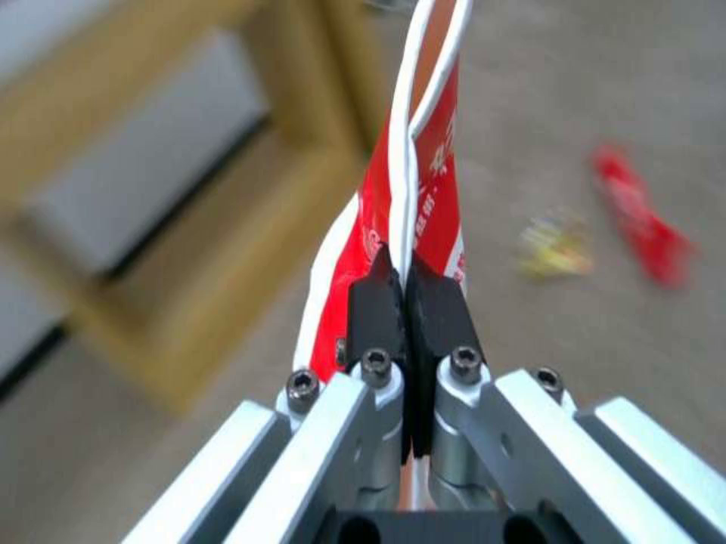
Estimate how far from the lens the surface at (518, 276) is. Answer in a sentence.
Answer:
In camera coordinates, the surface at (518, 276) has a depth of 24.9in.
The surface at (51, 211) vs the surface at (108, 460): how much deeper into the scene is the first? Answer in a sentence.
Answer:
Behind the surface at (108, 460), at a greater camera distance, sits the surface at (51, 211), by 11.6in.
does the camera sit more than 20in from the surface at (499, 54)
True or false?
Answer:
true
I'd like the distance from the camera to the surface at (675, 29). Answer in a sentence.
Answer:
In this image, the depth of the surface at (675, 29) is roughly 32.4in.
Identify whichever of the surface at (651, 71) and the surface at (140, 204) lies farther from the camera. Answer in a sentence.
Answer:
Looking at the surface at (651, 71) and the surface at (140, 204), the one further back is the surface at (140, 204).
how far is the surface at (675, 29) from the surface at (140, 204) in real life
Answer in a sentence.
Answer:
In the real scene, the surface at (140, 204) and the surface at (675, 29) are separated by 60.2in, point to point.
